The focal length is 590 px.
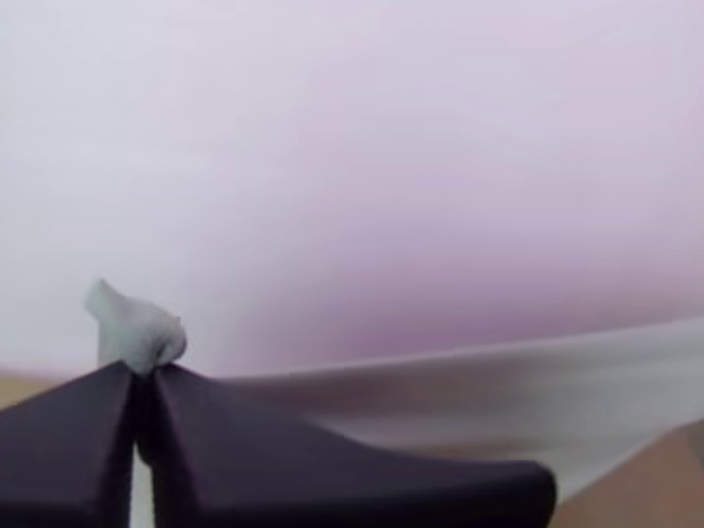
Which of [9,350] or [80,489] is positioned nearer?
[80,489]

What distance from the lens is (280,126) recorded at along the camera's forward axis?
425 millimetres

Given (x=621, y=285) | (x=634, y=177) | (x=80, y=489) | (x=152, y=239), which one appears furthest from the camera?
(x=621, y=285)

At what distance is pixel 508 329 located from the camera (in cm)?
69.3

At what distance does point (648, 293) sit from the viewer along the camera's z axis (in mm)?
776

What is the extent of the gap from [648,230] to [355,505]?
744 millimetres

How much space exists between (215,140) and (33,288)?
20.3 cm

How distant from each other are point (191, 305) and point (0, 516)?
48.9 centimetres

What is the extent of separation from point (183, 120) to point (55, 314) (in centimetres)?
21.5

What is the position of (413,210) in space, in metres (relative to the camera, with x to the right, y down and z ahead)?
(0.055, -0.046, 0.521)

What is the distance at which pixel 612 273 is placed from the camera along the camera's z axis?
2.310 ft

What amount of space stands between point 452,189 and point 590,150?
0.165m

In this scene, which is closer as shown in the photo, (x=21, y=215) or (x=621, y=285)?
(x=21, y=215)

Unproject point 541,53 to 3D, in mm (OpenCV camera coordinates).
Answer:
(172, -168, 463)

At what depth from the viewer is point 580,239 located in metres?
0.635

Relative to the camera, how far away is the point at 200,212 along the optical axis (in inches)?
17.66

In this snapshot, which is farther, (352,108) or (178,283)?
(178,283)

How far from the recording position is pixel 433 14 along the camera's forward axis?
40.9 centimetres

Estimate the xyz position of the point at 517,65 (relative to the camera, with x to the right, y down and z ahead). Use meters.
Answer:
(0.148, -0.157, 0.463)

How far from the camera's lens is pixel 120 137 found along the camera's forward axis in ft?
1.264

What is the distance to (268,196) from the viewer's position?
461 millimetres

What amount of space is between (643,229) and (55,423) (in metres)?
0.735

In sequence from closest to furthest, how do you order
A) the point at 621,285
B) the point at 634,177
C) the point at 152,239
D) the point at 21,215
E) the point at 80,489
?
the point at 80,489
the point at 21,215
the point at 152,239
the point at 634,177
the point at 621,285
